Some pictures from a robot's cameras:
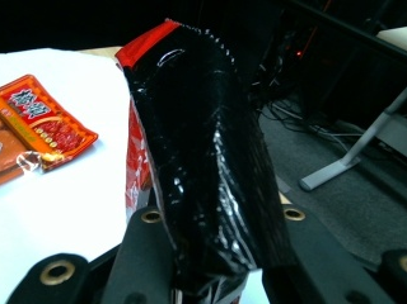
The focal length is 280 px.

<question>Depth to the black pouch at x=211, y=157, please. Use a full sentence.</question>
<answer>The distance between the lens and the black pouch at x=211, y=157 is 60 mm.</answer>
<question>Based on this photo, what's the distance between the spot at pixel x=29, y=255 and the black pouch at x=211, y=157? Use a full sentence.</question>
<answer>The distance of the spot at pixel x=29, y=255 from the black pouch at x=211, y=157 is about 283 mm.</answer>
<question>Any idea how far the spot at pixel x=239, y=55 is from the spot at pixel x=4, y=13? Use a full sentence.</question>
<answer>The spot at pixel x=239, y=55 and the spot at pixel x=4, y=13 are 1147 mm apart.</answer>
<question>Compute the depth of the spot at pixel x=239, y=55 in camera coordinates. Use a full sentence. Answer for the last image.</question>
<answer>Along the camera's viewing axis, the spot at pixel x=239, y=55 is 1609 mm out.</answer>
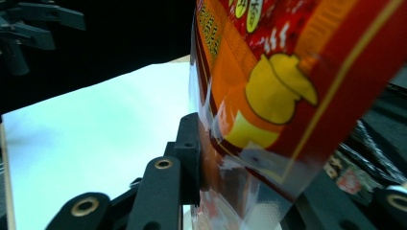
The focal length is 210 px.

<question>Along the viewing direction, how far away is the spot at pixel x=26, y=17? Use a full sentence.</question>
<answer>The distance between the lens and the spot at pixel x=26, y=17 is 301 mm.</answer>
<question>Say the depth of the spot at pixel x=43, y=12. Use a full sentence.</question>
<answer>The camera is separated from the spot at pixel x=43, y=12 by 305 mm.</answer>
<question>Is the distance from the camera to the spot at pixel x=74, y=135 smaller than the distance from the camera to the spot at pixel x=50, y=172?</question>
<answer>No.</answer>
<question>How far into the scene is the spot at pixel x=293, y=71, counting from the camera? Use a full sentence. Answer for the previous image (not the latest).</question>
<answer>The spot at pixel x=293, y=71 has a depth from the camera of 1981 mm.</answer>
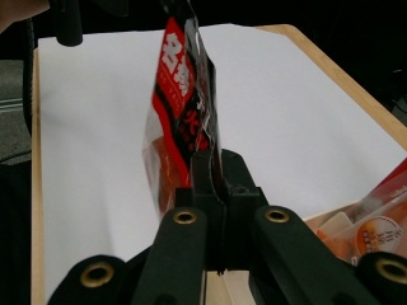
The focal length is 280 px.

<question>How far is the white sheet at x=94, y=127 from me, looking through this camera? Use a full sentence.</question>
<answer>The white sheet at x=94, y=127 lies at roughly 379 mm from the camera.</answer>
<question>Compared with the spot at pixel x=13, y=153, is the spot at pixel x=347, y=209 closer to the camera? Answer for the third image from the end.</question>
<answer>No.</answer>
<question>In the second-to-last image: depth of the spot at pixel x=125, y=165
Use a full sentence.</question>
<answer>The spot at pixel x=125, y=165 lies at roughly 380 mm from the camera.</answer>
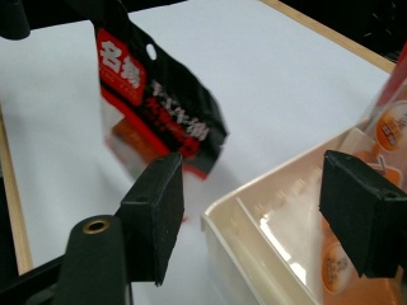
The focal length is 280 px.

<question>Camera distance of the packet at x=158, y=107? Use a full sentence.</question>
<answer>In this image, the depth of the packet at x=158, y=107 is roughly 176 mm.</answer>
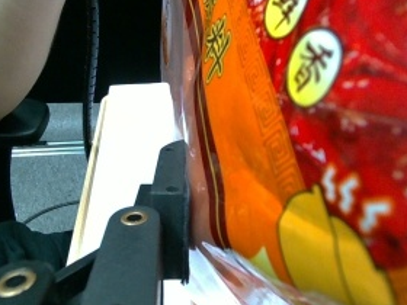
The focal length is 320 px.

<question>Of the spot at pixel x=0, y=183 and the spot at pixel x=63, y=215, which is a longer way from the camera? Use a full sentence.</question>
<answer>Ranking the spot at pixel x=0, y=183 and the spot at pixel x=63, y=215 by depth, the farther comes out as the spot at pixel x=63, y=215.</answer>
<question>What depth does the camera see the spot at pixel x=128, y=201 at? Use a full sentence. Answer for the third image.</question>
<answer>The spot at pixel x=128, y=201 appears at a camera distance of 316 mm.</answer>
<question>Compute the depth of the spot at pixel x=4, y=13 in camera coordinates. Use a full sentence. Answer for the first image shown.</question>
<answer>The picture puts the spot at pixel x=4, y=13 at a depth of 871 mm.</answer>
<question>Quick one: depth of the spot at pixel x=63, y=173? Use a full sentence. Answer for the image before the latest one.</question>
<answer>The range from the camera to the spot at pixel x=63, y=173 is 295 mm.</answer>
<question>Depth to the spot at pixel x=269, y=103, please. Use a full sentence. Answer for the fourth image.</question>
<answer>The camera is separated from the spot at pixel x=269, y=103 by 360 mm.</answer>
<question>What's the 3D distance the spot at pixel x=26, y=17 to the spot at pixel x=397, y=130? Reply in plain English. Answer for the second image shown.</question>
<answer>Straight-line distance, the spot at pixel x=26, y=17 to the spot at pixel x=397, y=130: 1872 mm.</answer>
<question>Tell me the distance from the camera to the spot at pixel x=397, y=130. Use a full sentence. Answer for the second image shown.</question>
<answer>Looking through the camera, the spot at pixel x=397, y=130 is about 1352 mm away.</answer>
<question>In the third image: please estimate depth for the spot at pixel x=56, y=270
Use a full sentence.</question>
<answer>Looking through the camera, the spot at pixel x=56, y=270 is about 260 mm away.</answer>
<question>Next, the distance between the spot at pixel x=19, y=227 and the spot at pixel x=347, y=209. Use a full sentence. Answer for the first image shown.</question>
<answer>The real-world distance between the spot at pixel x=19, y=227 and the spot at pixel x=347, y=209 is approximately 1444 mm.</answer>
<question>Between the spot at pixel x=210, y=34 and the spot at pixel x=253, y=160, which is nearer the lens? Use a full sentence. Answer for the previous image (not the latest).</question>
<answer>Of the spot at pixel x=253, y=160 and the spot at pixel x=210, y=34, the shallower in depth is the spot at pixel x=253, y=160.</answer>
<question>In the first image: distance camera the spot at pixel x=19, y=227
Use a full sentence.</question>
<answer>The range from the camera to the spot at pixel x=19, y=227 is 275 mm.</answer>
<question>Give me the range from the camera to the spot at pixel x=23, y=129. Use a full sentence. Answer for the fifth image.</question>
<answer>The spot at pixel x=23, y=129 has a depth from the camera of 388 mm.</answer>
